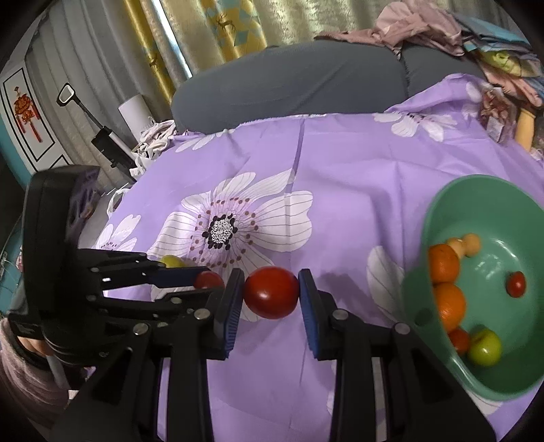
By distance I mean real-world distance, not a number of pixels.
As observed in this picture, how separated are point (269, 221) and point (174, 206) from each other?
0.601 ft

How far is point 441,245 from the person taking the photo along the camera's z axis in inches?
5.68

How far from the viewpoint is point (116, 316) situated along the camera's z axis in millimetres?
92

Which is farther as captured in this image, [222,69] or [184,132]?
[184,132]

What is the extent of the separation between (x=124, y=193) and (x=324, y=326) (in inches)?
33.04

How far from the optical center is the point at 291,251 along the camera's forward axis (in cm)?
22.7

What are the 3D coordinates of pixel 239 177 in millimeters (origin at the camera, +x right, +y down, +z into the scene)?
(-58, -75, 345)

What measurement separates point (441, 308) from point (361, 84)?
52.9 centimetres

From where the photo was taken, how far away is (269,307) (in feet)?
0.34

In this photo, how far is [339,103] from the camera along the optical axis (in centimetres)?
46.6

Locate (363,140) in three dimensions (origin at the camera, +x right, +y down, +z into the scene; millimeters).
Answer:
(167, -150, 338)

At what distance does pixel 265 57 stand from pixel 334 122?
307 millimetres

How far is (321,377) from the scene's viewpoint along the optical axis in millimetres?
129

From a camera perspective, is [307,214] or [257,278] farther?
[307,214]

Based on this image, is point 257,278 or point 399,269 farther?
point 399,269

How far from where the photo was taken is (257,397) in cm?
12.9

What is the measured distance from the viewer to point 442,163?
0.23m

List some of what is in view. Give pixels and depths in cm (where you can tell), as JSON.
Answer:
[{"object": "green bowl", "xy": [452, 203], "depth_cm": 14.4}, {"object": "small tomato", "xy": [515, 285]}, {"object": "larger red tomato", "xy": [271, 296], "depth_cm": 10.3}, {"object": "green apple", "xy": [484, 346]}]
